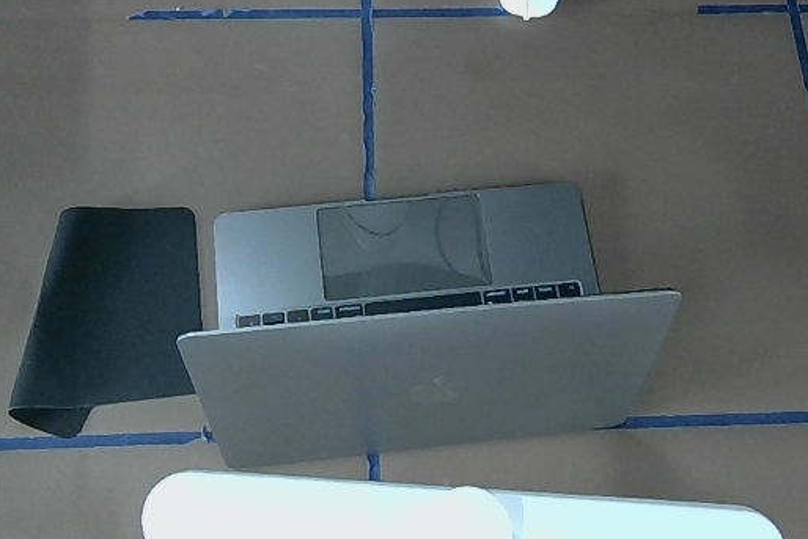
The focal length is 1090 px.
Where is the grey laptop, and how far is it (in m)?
(349, 330), 0.648 m
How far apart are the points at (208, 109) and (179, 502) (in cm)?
56.3
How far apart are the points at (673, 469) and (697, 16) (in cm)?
44.1
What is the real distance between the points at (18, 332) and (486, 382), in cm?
38.6
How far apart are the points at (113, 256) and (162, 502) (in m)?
0.462
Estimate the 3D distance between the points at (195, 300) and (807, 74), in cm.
58.3
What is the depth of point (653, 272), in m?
0.901
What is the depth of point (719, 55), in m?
1.001
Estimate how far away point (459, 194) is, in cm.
91.8
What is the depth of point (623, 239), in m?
0.917
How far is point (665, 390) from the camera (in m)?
0.856
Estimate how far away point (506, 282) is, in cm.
88.2
